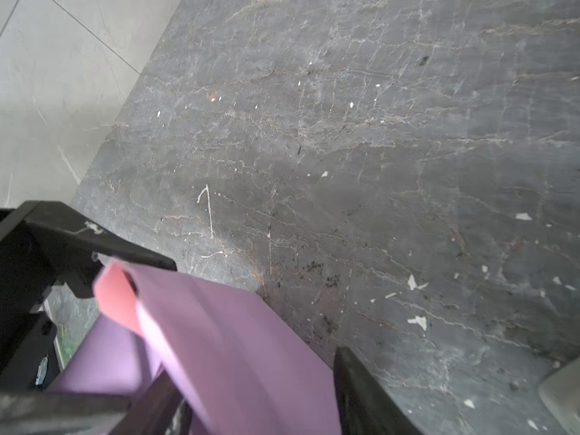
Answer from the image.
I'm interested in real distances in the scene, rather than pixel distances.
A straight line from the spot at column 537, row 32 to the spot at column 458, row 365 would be 22.5 centimeters long.
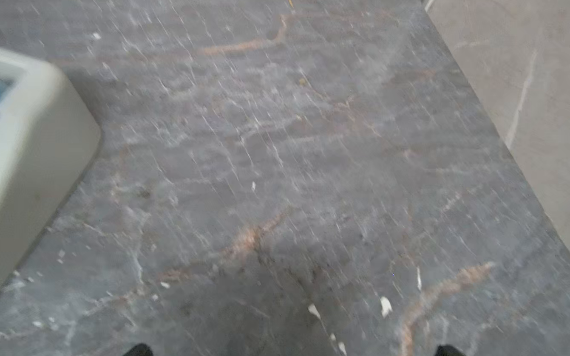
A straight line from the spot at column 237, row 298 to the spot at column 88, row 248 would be 8.5 centimeters long.
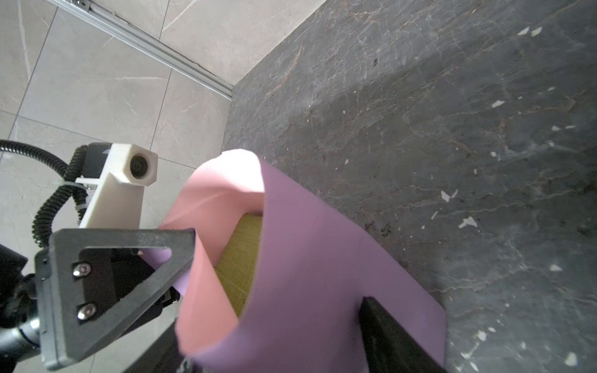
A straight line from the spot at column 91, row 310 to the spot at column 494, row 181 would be 27.4 centimeters long.
